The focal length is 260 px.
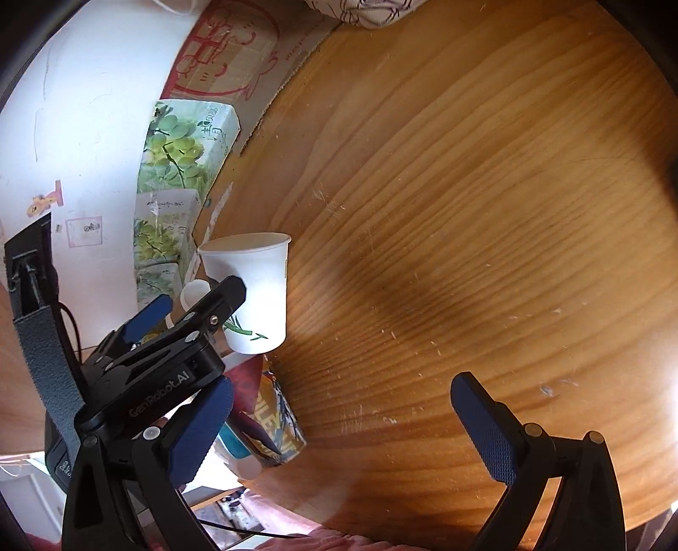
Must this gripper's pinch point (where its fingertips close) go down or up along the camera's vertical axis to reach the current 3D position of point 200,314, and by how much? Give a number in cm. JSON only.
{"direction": "up", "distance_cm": 2.9}

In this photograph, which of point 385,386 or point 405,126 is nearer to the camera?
point 405,126

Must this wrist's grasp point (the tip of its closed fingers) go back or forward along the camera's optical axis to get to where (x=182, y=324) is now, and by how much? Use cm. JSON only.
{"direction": "back", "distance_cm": 2.5}

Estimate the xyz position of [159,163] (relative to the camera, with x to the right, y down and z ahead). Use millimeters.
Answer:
(-248, -183, 252)

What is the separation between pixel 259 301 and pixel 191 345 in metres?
0.091

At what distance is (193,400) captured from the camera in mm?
82

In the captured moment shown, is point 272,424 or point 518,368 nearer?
point 518,368

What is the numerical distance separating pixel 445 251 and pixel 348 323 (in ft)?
0.272

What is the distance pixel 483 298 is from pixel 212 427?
5.25 inches

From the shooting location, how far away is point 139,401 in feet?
0.232

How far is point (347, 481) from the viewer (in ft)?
0.709

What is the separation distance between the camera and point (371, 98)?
131 millimetres

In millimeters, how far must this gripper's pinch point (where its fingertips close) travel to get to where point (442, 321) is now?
58

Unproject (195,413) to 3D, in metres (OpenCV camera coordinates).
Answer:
(-0.052, 0.040, 0.075)

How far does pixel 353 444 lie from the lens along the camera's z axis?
0.199 meters

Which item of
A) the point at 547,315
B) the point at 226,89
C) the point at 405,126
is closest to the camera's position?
the point at 547,315

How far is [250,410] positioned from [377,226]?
17.8 cm

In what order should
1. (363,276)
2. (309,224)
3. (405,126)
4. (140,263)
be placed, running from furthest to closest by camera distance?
(140,263)
(309,224)
(363,276)
(405,126)

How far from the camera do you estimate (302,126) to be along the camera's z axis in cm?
17.4

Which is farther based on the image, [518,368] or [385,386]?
[385,386]

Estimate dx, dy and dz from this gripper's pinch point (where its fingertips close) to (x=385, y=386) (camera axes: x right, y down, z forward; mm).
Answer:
(27, 21, 37)

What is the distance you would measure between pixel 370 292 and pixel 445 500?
6.68 inches

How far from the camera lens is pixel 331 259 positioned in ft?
0.586

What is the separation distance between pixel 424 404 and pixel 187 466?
13.4cm

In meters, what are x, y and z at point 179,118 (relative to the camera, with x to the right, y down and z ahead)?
(-0.195, -0.217, 0.209)

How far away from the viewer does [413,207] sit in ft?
0.433

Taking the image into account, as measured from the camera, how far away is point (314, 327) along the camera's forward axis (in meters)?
0.203
